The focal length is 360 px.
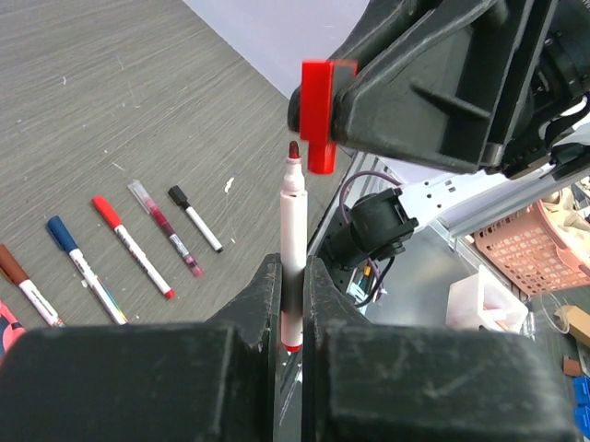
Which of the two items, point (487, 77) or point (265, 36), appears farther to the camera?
point (265, 36)

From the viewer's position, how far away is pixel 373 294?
1.939 ft

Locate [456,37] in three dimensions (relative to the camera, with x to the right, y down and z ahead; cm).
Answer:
(6.1, -7.0, 13.6)

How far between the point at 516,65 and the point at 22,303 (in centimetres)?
41.3

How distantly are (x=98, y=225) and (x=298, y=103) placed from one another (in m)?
0.37

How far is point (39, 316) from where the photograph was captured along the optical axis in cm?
33.1

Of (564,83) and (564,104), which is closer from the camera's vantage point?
(564,83)

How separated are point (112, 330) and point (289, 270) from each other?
0.09 metres

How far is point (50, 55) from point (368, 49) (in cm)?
50.6

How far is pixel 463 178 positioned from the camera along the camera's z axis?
465 millimetres

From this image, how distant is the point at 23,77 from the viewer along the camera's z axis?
430mm

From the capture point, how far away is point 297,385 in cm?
44.5

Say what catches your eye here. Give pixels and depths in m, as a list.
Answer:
- white-barrelled pen (293,230): 0.118 m
- cap (319,115): 0.105 m
- pink basket (530,249): 0.798 m

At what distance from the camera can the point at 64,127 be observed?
16.93 inches

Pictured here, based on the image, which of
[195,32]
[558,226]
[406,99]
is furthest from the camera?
[558,226]

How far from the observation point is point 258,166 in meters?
0.59

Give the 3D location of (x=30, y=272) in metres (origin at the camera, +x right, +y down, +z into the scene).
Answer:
(-0.254, 0.048, 0.344)

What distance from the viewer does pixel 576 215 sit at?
853 millimetres
